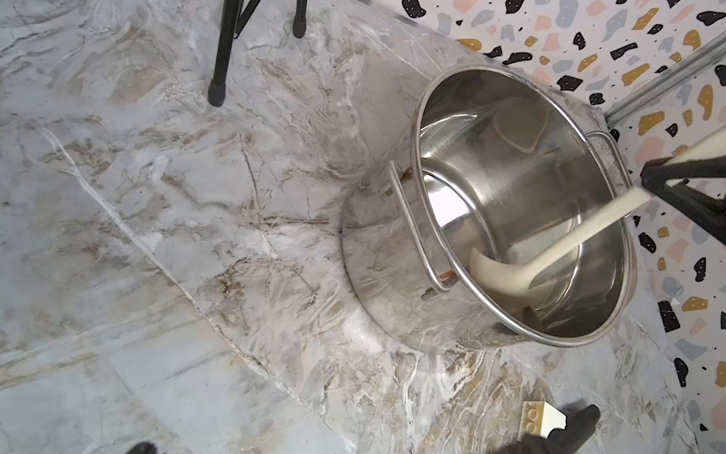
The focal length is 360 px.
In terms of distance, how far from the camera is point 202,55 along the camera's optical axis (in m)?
0.425

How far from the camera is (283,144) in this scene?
0.433m

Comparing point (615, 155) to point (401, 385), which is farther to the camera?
point (615, 155)

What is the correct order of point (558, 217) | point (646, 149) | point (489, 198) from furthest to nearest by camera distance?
point (646, 149), point (489, 198), point (558, 217)

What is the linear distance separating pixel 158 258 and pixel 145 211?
0.152 ft

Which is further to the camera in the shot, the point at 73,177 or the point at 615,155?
the point at 615,155

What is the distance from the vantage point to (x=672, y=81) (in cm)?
80.6

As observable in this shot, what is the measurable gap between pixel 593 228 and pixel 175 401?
402 millimetres

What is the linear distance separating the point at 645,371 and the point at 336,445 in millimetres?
558

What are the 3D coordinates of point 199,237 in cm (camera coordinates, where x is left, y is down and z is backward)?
(16.3, 1.1, -34.9)

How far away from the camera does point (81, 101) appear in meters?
0.342

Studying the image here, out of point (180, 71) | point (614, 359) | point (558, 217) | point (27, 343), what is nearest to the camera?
point (27, 343)

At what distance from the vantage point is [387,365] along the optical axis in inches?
15.56

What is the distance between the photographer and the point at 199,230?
1.152 ft

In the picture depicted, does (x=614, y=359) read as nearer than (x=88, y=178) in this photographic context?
No

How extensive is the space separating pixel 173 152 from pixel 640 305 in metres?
0.785

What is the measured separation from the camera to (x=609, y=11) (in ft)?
2.263

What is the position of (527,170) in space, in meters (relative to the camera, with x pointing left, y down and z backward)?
(-0.202, -0.064, -0.466)

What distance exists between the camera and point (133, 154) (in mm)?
347

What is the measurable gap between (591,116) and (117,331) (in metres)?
0.957

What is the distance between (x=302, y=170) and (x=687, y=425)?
0.733 m

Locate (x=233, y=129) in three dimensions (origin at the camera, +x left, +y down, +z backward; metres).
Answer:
(0.148, -0.102, -0.409)

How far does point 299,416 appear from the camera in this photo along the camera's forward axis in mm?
333
